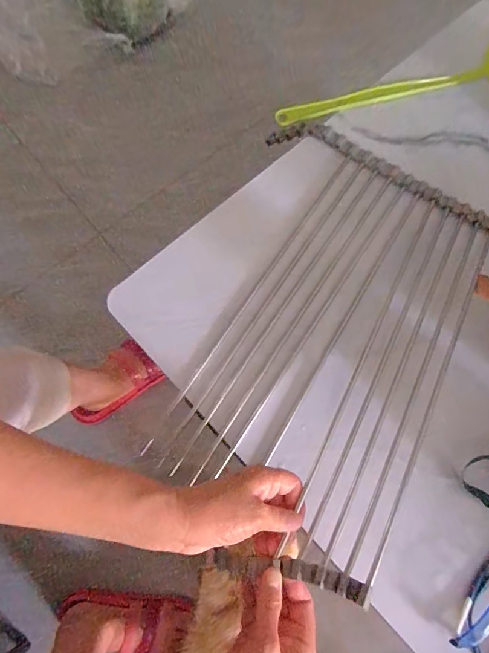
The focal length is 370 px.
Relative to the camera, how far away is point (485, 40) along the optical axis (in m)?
0.623

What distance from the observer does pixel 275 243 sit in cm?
48.1

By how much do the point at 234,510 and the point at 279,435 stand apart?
0.142 metres

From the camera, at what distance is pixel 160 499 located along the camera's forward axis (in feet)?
0.855

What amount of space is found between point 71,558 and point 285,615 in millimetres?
624

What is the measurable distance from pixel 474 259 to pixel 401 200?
4.67 inches

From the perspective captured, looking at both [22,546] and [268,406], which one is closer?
[268,406]

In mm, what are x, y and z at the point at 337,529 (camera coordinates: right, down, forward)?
(86, 186, 303)

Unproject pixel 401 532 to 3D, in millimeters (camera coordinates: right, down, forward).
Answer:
(175, 228, 360)

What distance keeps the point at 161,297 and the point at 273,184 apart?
204 mm

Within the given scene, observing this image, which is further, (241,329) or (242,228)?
(242,228)

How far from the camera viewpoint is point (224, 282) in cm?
47.1

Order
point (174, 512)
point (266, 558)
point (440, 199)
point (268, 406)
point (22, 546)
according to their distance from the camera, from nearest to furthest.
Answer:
1. point (174, 512)
2. point (266, 558)
3. point (268, 406)
4. point (440, 199)
5. point (22, 546)

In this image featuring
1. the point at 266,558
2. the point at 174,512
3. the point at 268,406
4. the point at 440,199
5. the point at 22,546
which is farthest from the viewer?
the point at 22,546

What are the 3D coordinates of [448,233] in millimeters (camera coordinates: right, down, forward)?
(258, -112, 464)

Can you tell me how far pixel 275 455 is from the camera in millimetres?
390

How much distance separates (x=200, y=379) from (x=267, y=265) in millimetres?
160

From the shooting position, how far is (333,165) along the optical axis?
1.690ft

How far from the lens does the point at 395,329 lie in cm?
40.5

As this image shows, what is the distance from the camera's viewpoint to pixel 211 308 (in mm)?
466

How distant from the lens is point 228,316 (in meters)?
0.458

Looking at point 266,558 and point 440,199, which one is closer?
point 266,558

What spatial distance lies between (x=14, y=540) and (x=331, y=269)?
2.579 ft
